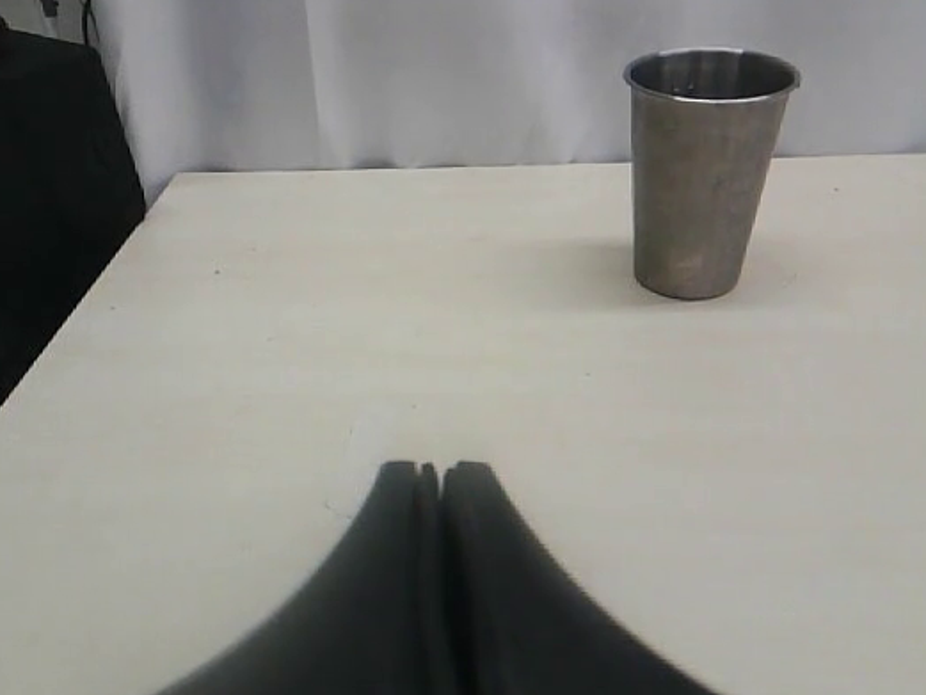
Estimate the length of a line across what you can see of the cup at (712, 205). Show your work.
Physical size ≈ 14.0 cm
Endpoints: (712, 48), (712, 297)
Size in the image = 297 - 48 = 249 px
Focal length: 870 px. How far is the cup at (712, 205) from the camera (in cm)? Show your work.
Depth = focal length · physical size / size in the image = 870 · 14.0 / 249 = 48.9 cm
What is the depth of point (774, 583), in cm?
33.5
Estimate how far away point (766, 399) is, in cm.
42.8
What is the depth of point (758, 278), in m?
0.525
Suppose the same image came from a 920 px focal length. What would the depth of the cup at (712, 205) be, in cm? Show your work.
Depth = focal length · physical size / size in the image = 920 · 14.0 / 249 = 51.7 cm
